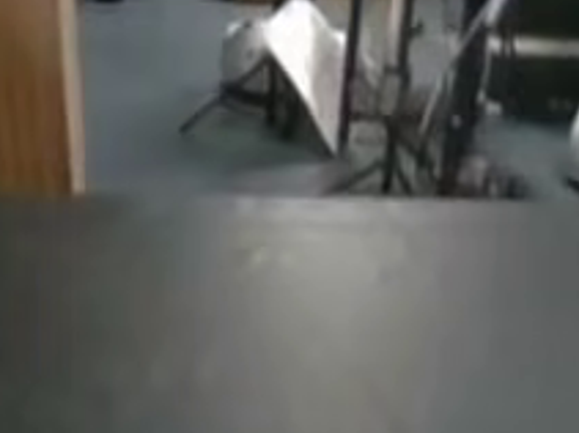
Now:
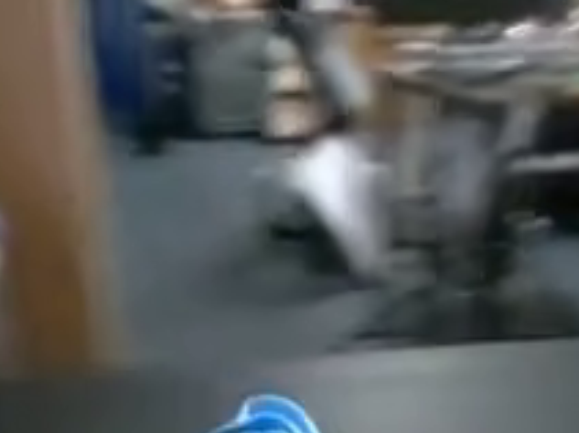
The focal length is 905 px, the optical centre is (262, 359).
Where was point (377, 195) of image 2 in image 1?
[339, 65]
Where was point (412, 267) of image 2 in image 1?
[371, 141]
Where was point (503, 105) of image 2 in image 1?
out of view
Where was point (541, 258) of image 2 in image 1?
[498, 144]
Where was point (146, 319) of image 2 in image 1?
[100, 172]
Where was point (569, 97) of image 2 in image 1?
out of view
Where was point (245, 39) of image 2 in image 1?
out of view
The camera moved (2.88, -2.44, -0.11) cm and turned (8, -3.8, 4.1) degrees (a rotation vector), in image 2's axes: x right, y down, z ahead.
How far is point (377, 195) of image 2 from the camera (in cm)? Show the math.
Same point in image 1: (339, 65)
Lens distortion: small
Corrected for the turn = (339, 65) rotated by (-8, 3.8, -4.1) degrees = (380, 191)
Shift in y = 191 − 195 = -4 px, too small to triangulate
Depth by eye ≈ 338.1 cm
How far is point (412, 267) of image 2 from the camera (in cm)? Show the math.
Same point in image 1: (371, 141)
Lens distortion: small
Corrected for the turn = (371, 141) rotated by (-8, 3.8, -4.1) degrees = (418, 260)
Shift in y = 260 − 267 = -7 px, too small to triangulate
Depth by eye ≈ 333.0 cm
